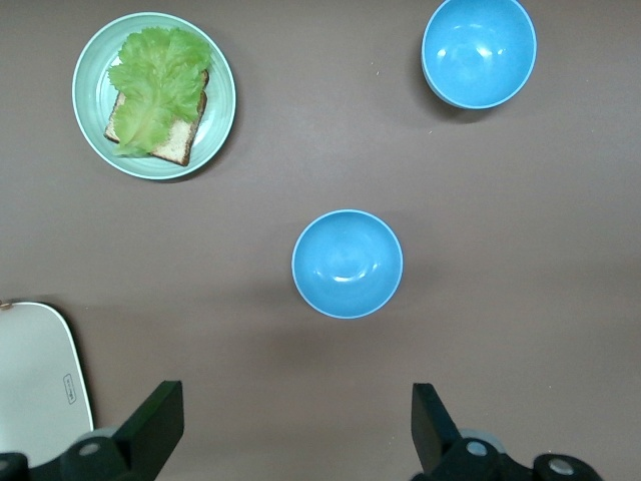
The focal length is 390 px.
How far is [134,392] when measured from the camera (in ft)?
1.774

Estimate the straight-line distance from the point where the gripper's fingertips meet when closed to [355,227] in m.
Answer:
0.349

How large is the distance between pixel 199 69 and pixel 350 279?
322 millimetres

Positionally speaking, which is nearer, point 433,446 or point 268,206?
point 433,446

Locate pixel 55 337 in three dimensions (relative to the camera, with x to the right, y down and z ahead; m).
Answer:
(-0.343, 0.118, 0.493)

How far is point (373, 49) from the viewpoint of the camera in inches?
19.46

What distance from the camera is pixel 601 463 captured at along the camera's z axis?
0.562 meters

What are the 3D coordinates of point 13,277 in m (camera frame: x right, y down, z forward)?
(-0.419, 0.043, 0.519)

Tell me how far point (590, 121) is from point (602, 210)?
120 millimetres

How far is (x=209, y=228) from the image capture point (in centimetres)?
51.7

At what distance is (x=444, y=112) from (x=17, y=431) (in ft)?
2.011

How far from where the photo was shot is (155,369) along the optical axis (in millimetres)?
537

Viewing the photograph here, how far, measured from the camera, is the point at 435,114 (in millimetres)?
504

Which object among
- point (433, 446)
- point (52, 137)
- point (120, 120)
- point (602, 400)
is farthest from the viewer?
point (602, 400)

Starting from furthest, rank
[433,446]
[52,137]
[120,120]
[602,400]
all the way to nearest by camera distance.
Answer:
[602,400] → [52,137] → [120,120] → [433,446]

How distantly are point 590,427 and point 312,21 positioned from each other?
26.79 inches

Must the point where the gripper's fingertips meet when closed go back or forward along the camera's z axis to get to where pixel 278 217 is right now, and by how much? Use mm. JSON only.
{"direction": "forward", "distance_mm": 352}

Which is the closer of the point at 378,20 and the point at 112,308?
the point at 378,20

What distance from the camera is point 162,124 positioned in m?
0.473

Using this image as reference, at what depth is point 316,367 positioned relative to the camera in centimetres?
54.0

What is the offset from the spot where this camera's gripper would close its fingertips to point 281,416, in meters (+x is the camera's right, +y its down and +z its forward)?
(-0.049, 0.181, 0.384)

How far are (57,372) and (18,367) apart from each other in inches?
2.67

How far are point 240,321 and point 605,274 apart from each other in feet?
1.661

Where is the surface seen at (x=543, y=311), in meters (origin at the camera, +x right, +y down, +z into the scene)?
(0.305, 0.092, 0.535)

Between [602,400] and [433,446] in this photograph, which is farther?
[602,400]

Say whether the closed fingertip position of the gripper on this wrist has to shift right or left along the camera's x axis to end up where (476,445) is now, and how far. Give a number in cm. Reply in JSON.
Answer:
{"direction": "right", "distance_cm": 5.2}

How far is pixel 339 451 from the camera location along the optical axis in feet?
1.822
